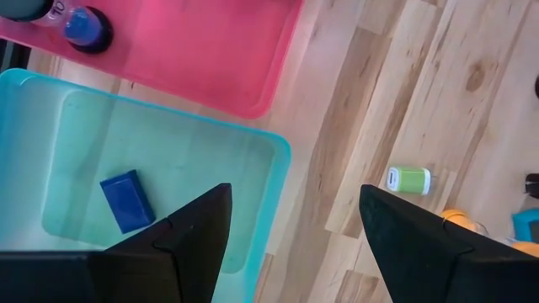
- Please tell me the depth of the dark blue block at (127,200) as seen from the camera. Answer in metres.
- The dark blue block at (127,200) appears at a camera distance of 0.289 metres.
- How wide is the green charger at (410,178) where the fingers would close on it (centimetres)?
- The breadth of the green charger at (410,178) is about 3.0 centimetres.
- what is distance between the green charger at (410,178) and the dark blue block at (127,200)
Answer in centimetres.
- A string stretched from the green charger at (410,178) to the dark blue block at (127,200) would measure 30.6 centimetres.
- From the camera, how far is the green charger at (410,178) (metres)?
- The estimated depth of the green charger at (410,178) from the camera is 0.295 metres.
